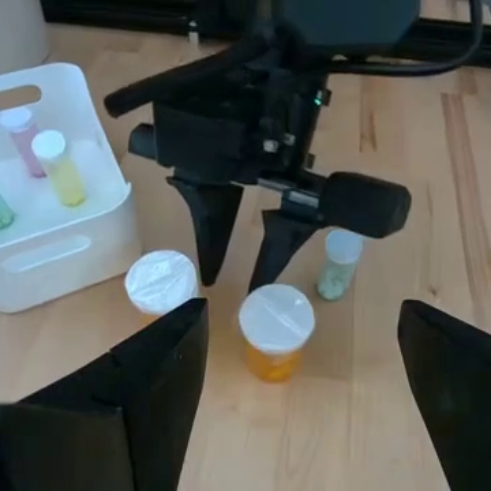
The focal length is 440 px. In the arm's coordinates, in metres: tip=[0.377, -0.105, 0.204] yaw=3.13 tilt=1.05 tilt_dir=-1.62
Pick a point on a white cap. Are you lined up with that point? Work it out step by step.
White cap: pixel (276, 314)
Spot straight below the gripper: below the picture
Error right in the picture ≈ 0.007 m
Error up in the picture ≈ 0.088 m
Picture right, in the arm's axes = (cos(yaw), sin(yaw)) = (cos(3.13), sin(3.13)) = (-1.000, 0.012)
Picture up, in the arm's axes = (-sin(yaw), cos(yaw)) = (-0.012, -1.000)
Move = error right * picture right + error up * picture up = 0.007 * (-1.000, 0.012) + 0.088 * (-0.012, -1.000) = (-0.008, -0.088) m
Goal = tip + move = (0.377, -0.105) + (-0.008, -0.088) = (0.369, -0.193) m
Distance to move = sqrt((-0.008)^2 + (-0.088)^2) = 0.088 m
Lined up (within 0.02 m)? 0.088 >= 0.02, so no
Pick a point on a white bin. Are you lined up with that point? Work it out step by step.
White bin: pixel (66, 247)
Spot straight below the gripper: below the picture
Error right in the picture ≈ -0.138 m
Error up in the picture ≈ 0.141 m
Picture right, in the arm's axes = (cos(yaw), sin(yaw)) = (cos(3.13), sin(3.13)) = (-1.000, 0.012)
Picture up, in the arm's axes = (-sin(yaw), cos(yaw)) = (-0.012, -1.000)
Move = error right * picture right + error up * picture up = -0.138 * (-1.000, 0.012) + 0.141 * (-0.012, -1.000) = (0.136, -0.143) m
Goal = tip + move = (0.377, -0.105) + (0.136, -0.143) = (0.513, -0.248) m
Distance to move = sqrt(0.136^2 + (-0.143)^2) = 0.197 m
Lined up (within 0.02 m)? 0.197 >= 0.02, so no
